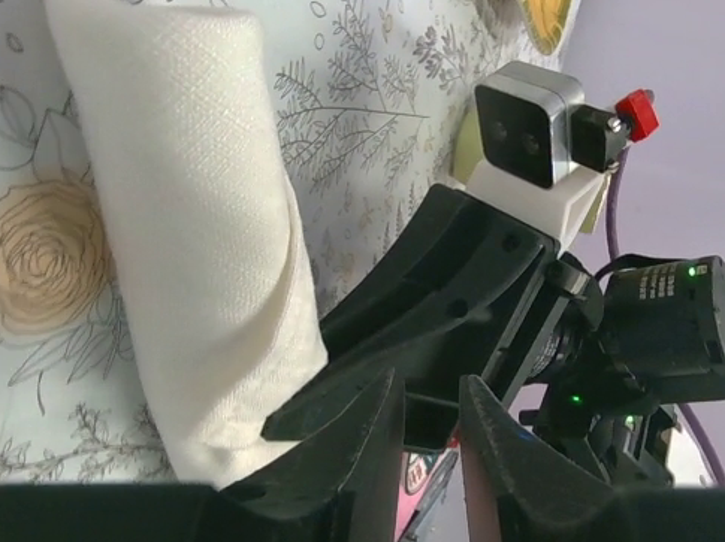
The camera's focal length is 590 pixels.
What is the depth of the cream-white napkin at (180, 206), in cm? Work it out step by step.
Real span ≈ 4.4 cm
Opposite edges: (106, 225), (287, 179)
Apparent span = √((287 − 106)² + (225 − 179)²) = 187 px
Distance from the camera = focal length × real span ÷ apparent span = 590 × 4.4 ÷ 187 = 13.9 cm
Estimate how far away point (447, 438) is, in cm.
24.1
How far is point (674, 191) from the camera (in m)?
0.799
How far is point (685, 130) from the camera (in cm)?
78.6
